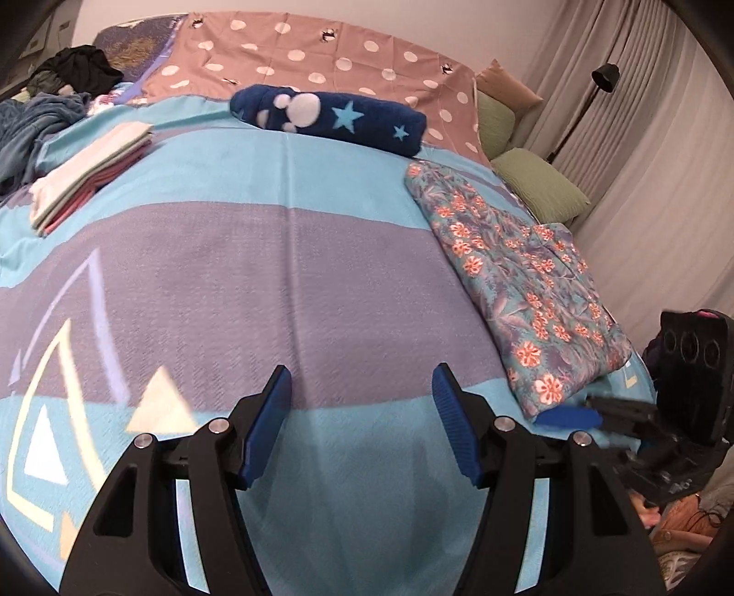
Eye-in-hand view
Prompt: I need the actual distance from the folded floral garment near (514, 280) to point (301, 63), not the on-screen one.
Response: 1.119 meters

Prompt: Guess how far the folded floral garment near (514, 280) is from the lens.
Response: 0.229 meters

Prompt: What's the z-distance of point (497, 270) from the camera?
Response: 0.224 meters

Prompt: How far does the camera sit from point (329, 185)?
Response: 0.270 meters

